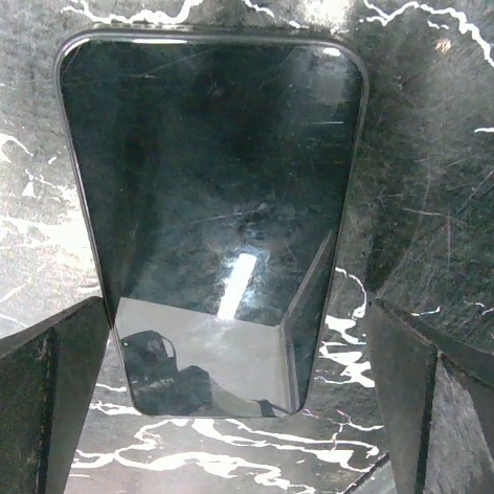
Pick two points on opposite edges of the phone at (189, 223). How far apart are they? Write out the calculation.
Physical size ≈ 7.3 cm
Opposite edges: (87, 221), (339, 226)
Size in pixels = √((339 - 87)² + (226 - 221)²) = 252 px
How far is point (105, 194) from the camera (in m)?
0.124
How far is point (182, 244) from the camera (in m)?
0.136
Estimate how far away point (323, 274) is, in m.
0.146
